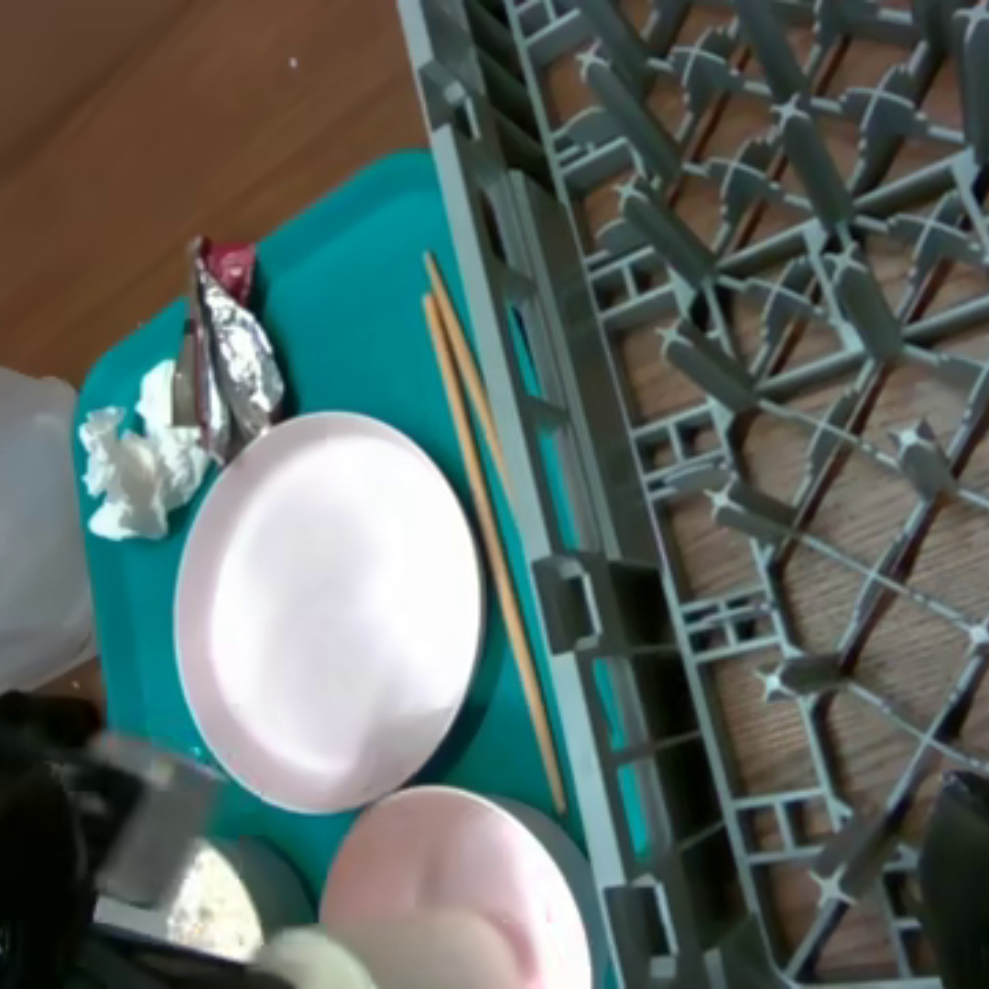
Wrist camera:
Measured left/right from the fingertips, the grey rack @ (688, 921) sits 5.7 centimeters to the right.
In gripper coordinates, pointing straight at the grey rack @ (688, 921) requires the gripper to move down.
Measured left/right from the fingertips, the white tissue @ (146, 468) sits 19.1 centimeters to the left.
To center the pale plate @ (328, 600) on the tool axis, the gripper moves 8.4 centimeters to the left and 16.0 centimeters down.
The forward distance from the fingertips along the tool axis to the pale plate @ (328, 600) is 30.5 centimeters.
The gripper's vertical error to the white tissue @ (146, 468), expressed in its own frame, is 11.8 centimeters down.
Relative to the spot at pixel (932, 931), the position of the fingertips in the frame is higher.
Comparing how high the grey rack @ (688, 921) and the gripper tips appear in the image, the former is lower.
